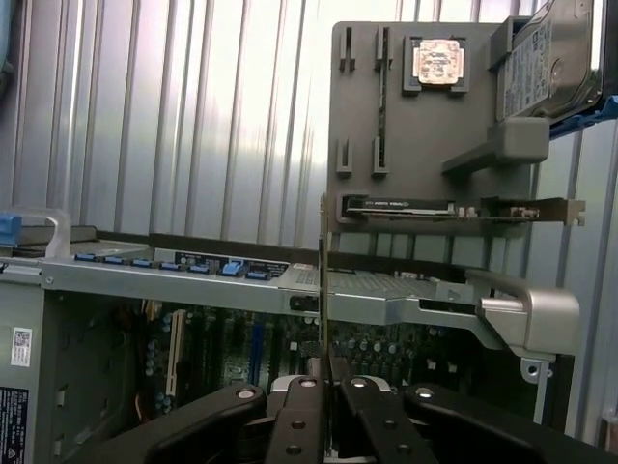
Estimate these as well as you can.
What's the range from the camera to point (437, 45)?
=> ~14.6 inches
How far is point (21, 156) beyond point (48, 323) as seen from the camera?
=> ~6.2 inches
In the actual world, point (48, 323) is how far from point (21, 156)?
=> ~10.0 inches
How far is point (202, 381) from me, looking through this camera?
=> ~15.5 inches
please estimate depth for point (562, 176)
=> ~15.5 inches
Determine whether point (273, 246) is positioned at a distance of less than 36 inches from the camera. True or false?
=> true
